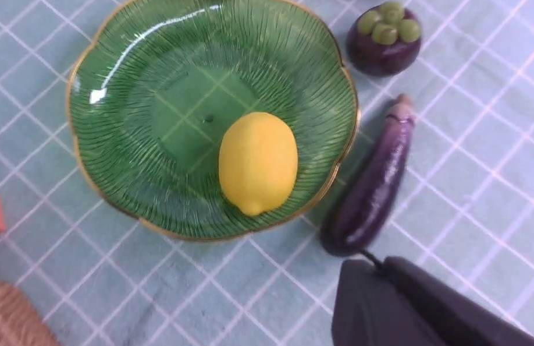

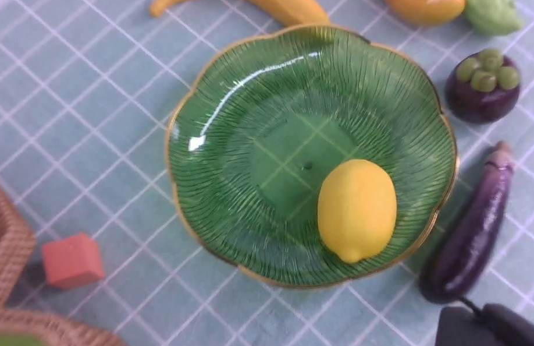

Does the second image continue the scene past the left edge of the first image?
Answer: yes
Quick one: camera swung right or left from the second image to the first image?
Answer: right
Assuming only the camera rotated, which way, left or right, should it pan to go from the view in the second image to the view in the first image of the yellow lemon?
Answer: right
